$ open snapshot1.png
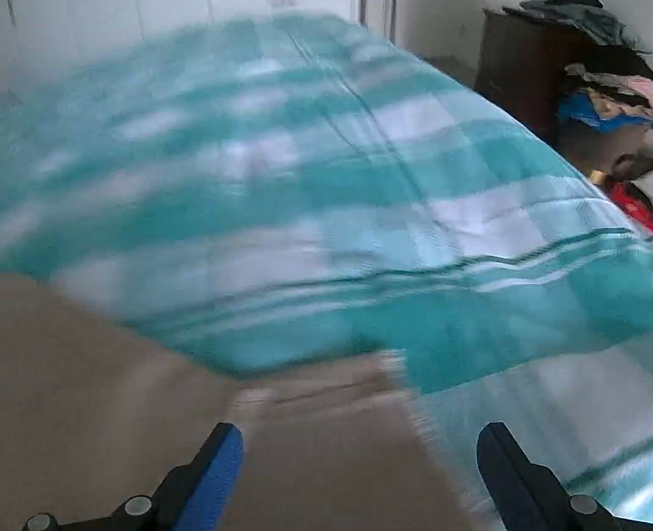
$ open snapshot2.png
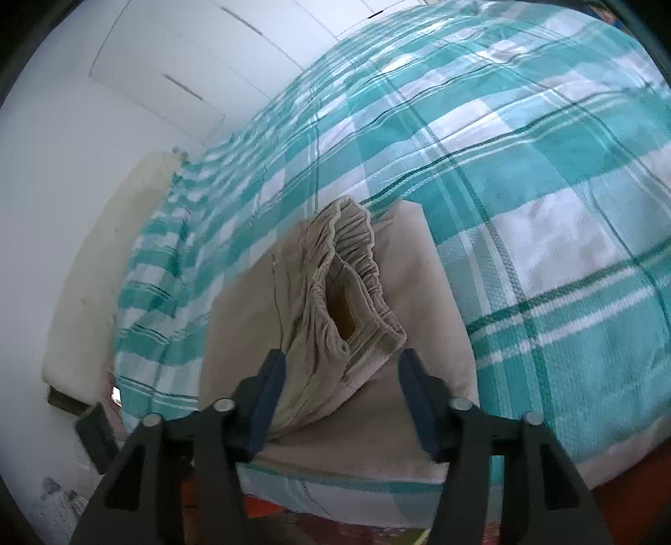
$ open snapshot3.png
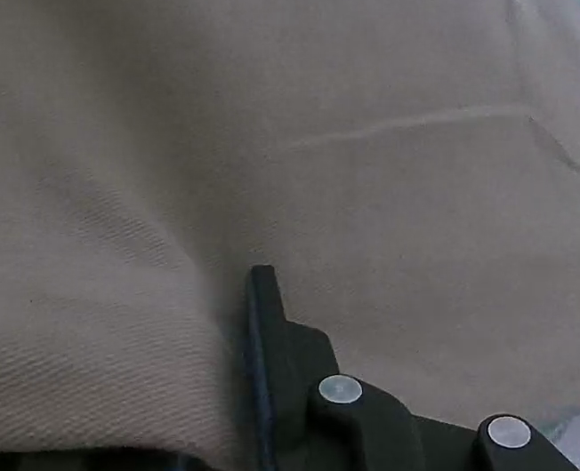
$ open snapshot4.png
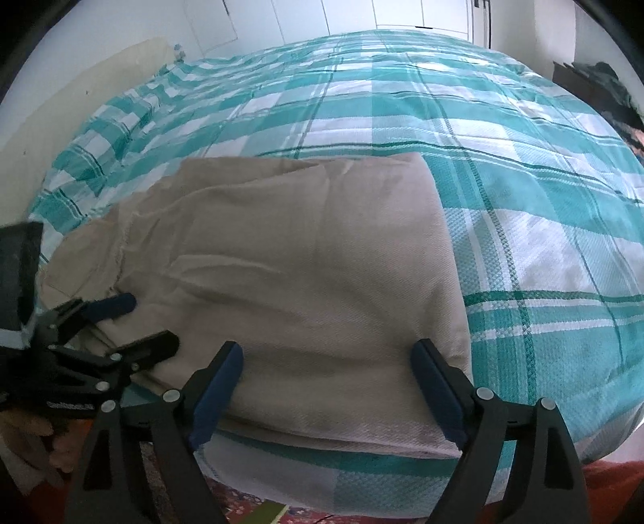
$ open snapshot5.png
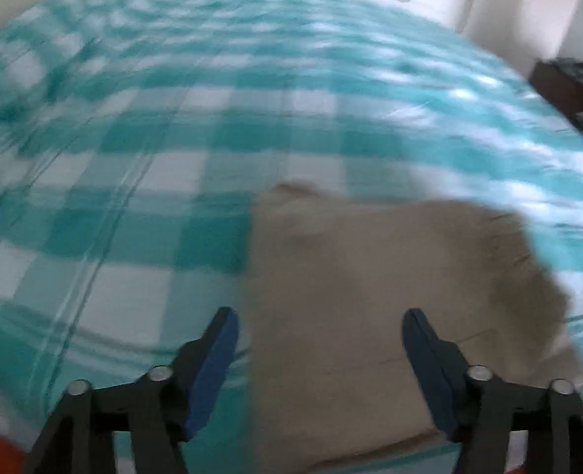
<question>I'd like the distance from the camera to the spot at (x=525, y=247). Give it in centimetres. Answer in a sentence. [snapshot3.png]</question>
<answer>It's 17.3 cm away.</answer>
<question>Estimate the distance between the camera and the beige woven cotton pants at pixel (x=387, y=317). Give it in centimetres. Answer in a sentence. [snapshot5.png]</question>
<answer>I'd say 22.9 cm.</answer>
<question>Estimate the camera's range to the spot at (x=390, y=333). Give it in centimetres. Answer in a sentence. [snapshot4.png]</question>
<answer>It's about 11.2 cm away.</answer>
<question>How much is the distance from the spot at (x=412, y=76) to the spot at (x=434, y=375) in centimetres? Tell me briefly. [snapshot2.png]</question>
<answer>approx 47.5 cm</answer>
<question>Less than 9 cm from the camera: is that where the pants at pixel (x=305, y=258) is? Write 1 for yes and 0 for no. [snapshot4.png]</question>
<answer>0</answer>
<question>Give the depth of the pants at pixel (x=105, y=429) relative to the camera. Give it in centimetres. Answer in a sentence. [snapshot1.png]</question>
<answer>It's roughly 18.7 cm from the lens.</answer>
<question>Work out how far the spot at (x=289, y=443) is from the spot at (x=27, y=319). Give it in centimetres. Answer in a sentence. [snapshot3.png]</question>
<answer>It's about 4.6 cm.</answer>
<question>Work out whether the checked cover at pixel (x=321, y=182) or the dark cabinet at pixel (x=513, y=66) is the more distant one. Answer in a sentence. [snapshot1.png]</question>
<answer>That's the dark cabinet.</answer>
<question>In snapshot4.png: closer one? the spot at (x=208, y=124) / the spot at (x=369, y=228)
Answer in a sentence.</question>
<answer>The spot at (x=369, y=228) sits closer.</answer>
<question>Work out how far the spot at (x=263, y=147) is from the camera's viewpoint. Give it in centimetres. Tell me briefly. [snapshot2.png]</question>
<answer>Maybe 74.1 cm.</answer>
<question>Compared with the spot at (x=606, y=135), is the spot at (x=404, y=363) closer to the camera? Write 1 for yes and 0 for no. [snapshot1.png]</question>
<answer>1</answer>
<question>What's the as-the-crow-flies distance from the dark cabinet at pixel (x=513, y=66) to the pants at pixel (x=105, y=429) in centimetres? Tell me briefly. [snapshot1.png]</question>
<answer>Looks like 178.2 cm.</answer>
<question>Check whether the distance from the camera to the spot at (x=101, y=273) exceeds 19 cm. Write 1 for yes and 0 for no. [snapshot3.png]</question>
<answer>0</answer>
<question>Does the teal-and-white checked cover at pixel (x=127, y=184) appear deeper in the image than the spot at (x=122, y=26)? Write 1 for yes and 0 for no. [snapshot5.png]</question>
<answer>0</answer>
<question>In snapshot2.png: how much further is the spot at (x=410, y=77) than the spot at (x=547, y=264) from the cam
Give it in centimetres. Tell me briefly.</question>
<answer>By about 21.2 cm.</answer>
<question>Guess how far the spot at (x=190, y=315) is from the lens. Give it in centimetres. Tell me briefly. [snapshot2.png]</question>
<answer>About 55.6 cm.</answer>
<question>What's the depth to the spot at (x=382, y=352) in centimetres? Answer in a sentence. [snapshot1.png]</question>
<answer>That's 21.8 cm.</answer>
